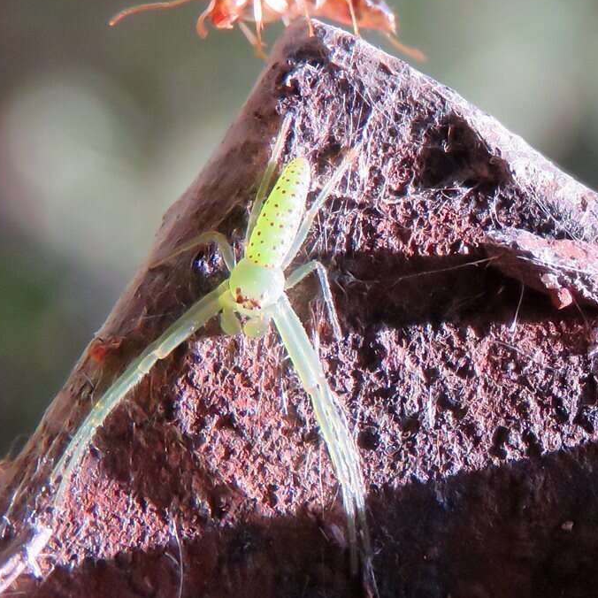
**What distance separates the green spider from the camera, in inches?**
0.9 inches

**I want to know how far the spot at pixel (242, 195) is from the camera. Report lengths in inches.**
1.0 inches

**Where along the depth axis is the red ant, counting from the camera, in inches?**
1.3 inches

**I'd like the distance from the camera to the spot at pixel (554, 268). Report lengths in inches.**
0.9 inches

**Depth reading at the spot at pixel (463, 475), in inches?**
0.9 inches

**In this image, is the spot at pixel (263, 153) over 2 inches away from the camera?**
no

